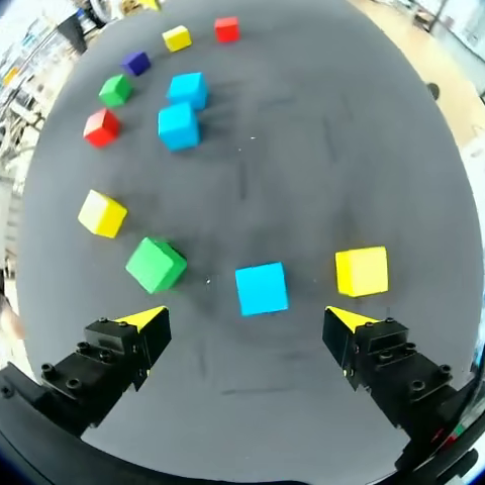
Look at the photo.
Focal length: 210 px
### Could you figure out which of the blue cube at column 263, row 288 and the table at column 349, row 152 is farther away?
table

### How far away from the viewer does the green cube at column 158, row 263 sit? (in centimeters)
13.5

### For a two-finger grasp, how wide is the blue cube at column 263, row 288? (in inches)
1.2

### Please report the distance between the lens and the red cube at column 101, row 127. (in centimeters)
16.0

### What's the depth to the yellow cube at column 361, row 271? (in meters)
0.130

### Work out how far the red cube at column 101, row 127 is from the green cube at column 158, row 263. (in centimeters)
16.3

